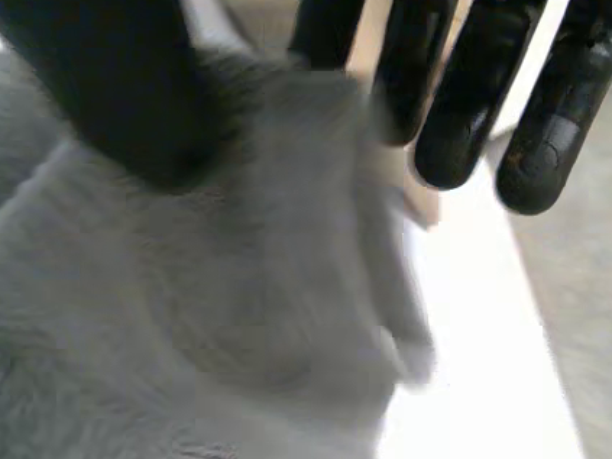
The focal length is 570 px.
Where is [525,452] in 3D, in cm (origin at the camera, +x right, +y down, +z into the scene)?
(17.1, 17.3, 43.7)

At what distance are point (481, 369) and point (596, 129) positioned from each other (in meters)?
0.498

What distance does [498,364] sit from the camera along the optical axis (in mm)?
473

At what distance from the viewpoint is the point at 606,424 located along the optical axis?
58.0 cm

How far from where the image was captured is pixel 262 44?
1.127ft

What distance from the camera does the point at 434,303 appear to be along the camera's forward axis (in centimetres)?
41.3

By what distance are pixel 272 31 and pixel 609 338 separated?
0.515 meters

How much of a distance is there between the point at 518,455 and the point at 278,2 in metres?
0.364

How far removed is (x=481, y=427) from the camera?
38.3cm

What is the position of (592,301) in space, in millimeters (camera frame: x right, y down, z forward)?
(340, 86, 653)

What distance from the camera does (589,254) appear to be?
684 mm

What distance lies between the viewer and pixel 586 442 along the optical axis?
1.919ft

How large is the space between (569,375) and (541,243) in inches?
7.16

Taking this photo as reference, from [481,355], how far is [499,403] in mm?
38

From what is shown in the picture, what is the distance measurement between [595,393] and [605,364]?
3.4 cm

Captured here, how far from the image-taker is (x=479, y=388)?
41.4cm

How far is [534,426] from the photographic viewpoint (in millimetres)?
485

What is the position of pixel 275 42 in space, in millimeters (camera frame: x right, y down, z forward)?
(-18, -114, 346)
